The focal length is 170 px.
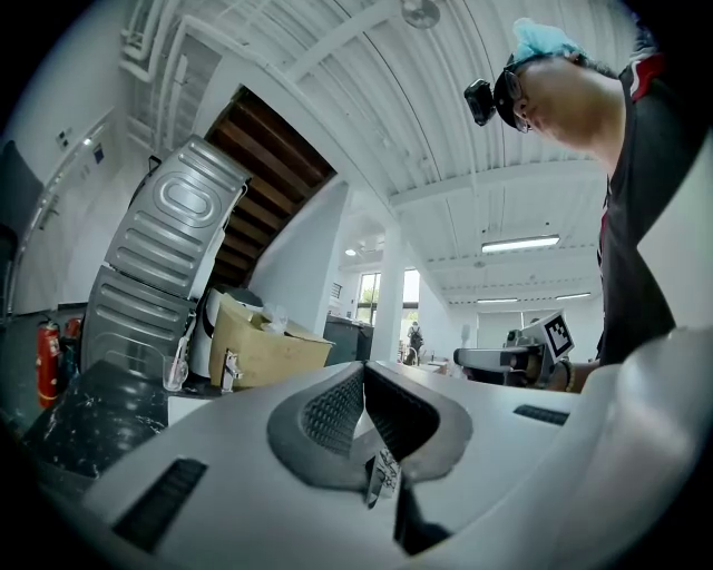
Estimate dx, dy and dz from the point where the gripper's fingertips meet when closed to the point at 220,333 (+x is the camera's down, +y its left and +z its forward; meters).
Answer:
(0.212, 0.739, 0.615)

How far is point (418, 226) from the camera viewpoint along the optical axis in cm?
247.0

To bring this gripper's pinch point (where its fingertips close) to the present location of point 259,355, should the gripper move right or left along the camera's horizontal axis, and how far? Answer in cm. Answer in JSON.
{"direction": "left", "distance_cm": 46.0}

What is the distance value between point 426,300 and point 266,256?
4.716 metres

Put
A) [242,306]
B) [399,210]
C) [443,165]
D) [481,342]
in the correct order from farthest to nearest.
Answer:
[481,342] > [399,210] > [443,165] > [242,306]

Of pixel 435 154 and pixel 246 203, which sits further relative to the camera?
pixel 246 203

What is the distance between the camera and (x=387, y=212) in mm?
1950

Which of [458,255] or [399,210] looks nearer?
[399,210]

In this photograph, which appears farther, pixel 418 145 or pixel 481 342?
pixel 481 342

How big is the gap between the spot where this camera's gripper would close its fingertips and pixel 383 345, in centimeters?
177.9

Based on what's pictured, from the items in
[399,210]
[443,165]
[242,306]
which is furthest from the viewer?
[399,210]

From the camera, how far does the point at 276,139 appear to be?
118.3cm

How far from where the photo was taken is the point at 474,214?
77.18 inches

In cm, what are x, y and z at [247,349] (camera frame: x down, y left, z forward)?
(28.9, 48.4, 63.4)

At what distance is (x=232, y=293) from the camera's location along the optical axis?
132.0 centimetres

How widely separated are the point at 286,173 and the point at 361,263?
283.1cm

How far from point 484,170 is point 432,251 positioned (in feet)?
5.861

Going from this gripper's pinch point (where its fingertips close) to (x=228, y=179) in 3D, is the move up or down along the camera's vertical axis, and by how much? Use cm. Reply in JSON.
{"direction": "up", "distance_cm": 66.7}

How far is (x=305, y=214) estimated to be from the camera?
201.3cm

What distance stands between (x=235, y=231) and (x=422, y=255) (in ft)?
10.114

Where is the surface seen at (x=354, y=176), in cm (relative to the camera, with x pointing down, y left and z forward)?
(-108.6, 3.3, 153.4)

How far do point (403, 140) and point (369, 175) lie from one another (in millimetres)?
489

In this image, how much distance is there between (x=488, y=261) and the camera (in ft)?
8.988

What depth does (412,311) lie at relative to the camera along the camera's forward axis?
4.838m

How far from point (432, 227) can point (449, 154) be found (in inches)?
47.43

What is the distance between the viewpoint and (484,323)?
5.236 meters

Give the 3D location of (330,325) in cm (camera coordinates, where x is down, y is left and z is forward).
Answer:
(38.1, 25.0, 147.5)
